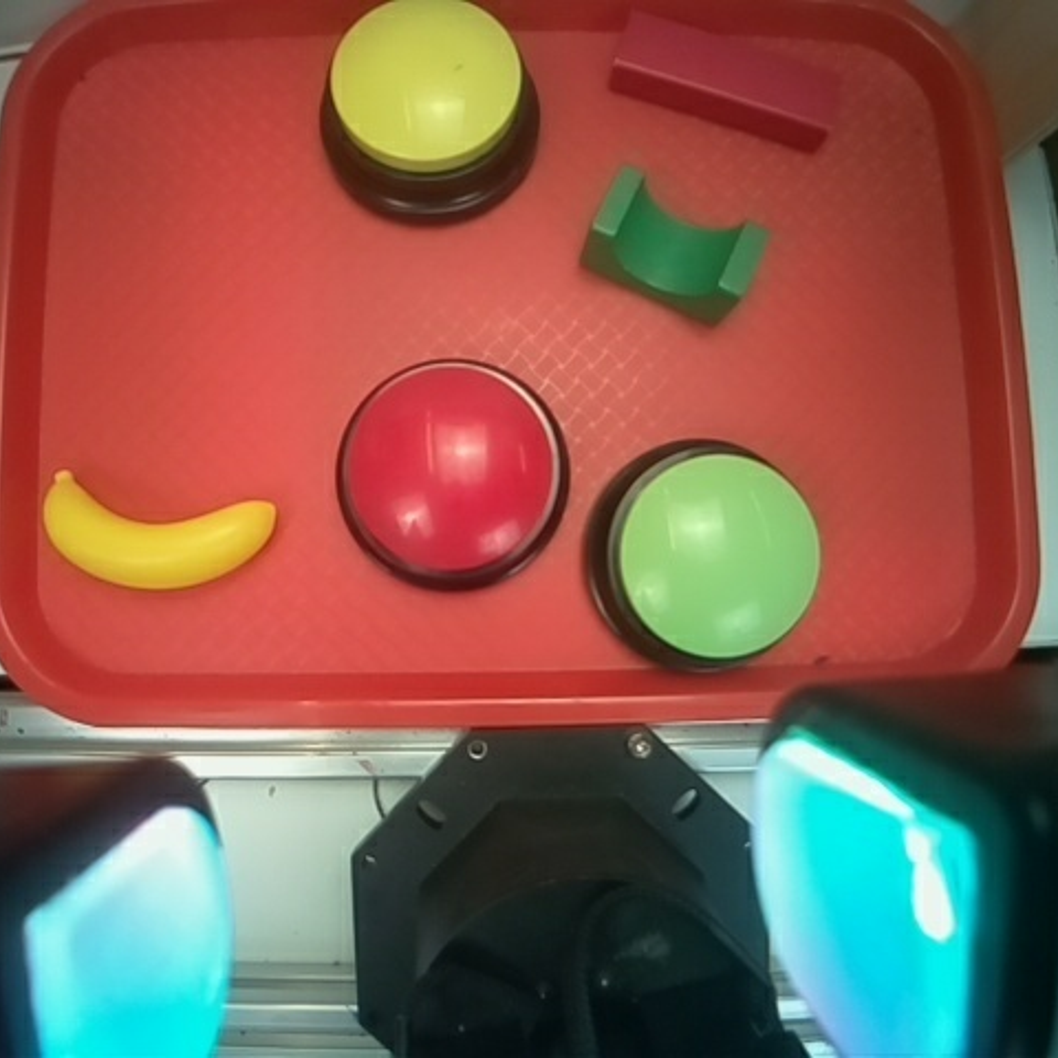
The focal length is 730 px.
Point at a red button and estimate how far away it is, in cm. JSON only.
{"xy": [450, 452], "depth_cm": 24.5}
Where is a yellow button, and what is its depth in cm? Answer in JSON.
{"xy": [426, 71], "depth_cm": 26.0}
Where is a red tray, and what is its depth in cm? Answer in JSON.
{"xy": [199, 309], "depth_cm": 28.1}
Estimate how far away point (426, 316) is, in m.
0.28
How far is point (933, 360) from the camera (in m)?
0.29
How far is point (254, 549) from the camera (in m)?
0.27
